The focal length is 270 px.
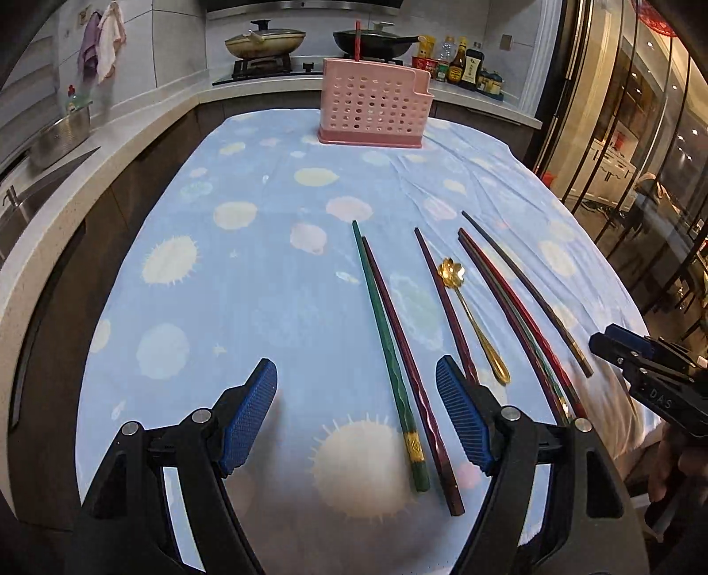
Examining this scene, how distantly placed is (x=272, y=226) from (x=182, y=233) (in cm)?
10.0

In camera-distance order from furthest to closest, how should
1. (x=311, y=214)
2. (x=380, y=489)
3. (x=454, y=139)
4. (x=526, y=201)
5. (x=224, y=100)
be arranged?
(x=224, y=100)
(x=454, y=139)
(x=526, y=201)
(x=311, y=214)
(x=380, y=489)

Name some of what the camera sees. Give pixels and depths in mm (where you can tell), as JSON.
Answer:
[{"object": "pink perforated utensil holder", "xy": [375, 108], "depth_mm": 367}, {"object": "gold flower-shaped spoon", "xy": [473, 319], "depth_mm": 210}, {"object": "steel bowl", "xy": [60, 137]}]

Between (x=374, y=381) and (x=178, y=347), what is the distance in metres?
0.144

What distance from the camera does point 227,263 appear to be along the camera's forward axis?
221 mm

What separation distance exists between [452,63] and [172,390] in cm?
152.4

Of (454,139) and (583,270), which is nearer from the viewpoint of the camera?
(583,270)

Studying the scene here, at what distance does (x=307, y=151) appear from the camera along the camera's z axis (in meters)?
0.376

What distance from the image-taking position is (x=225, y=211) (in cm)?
26.6

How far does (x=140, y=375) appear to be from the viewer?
0.147 meters

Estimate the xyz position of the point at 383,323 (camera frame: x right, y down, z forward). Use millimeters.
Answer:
(21, 26, 197)

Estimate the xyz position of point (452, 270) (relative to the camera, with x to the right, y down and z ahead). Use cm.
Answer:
(8.7, -1.5, 23.0)

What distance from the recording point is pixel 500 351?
19.2cm

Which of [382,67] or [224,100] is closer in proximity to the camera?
[382,67]

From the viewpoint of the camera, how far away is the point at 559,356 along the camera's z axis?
19.1cm

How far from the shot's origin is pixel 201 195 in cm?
28.4

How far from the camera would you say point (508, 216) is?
0.322 meters

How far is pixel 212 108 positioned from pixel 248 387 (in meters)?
0.903
